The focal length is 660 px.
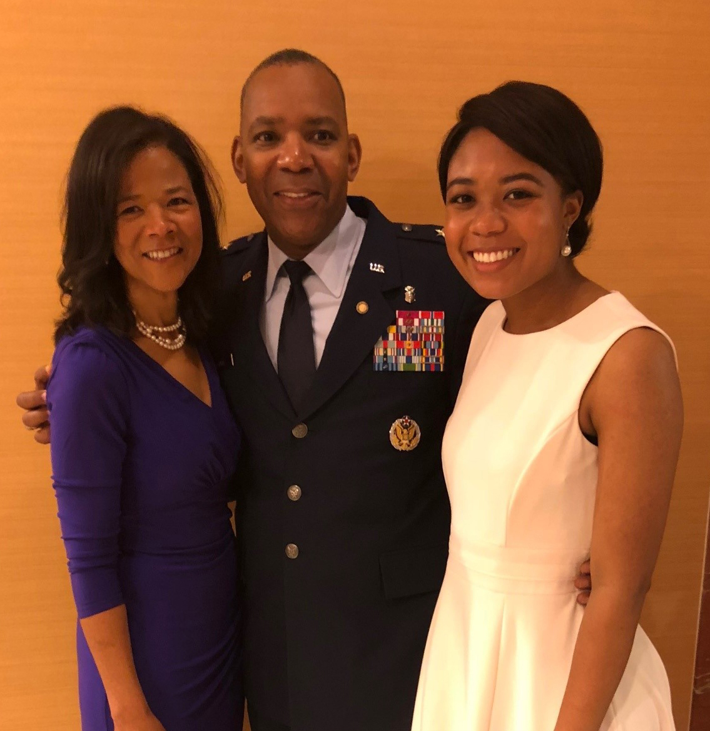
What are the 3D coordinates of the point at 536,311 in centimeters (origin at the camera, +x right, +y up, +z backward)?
(30, 9, -109)

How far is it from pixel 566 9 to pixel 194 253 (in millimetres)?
1073

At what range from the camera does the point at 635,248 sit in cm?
171

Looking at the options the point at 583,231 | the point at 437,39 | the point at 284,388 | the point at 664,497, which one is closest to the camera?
the point at 664,497

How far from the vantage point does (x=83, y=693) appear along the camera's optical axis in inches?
49.9

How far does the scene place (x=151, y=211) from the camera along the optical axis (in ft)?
3.91

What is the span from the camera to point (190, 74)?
5.00 ft

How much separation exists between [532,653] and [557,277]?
0.59m

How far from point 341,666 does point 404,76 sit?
1.31 meters

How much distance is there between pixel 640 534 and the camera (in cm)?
92

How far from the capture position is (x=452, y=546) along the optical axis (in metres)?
1.18

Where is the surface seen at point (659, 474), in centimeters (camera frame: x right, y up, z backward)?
(41, -15, -90)

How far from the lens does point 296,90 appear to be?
4.34ft

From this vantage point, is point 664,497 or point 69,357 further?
point 69,357

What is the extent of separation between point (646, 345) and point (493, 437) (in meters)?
0.27

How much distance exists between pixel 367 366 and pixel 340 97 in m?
0.57

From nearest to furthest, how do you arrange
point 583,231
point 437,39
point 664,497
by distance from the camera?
point 664,497, point 583,231, point 437,39

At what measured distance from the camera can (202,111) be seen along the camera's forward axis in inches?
61.1

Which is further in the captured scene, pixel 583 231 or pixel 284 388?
pixel 284 388

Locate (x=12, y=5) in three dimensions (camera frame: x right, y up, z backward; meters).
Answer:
(-0.75, 0.79, -1.46)

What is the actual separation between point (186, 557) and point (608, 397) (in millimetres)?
830

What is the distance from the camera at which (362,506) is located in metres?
1.29

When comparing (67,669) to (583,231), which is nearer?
(583,231)
